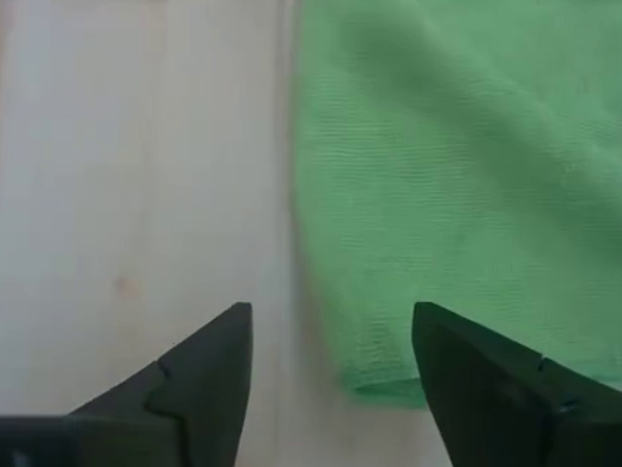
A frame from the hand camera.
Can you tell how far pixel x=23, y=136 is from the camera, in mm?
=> 143 mm
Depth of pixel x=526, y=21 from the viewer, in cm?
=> 19.0 cm
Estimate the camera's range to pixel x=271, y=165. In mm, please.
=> 156 mm
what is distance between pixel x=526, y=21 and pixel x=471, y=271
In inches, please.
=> 4.3 in
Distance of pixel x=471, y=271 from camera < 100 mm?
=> nope
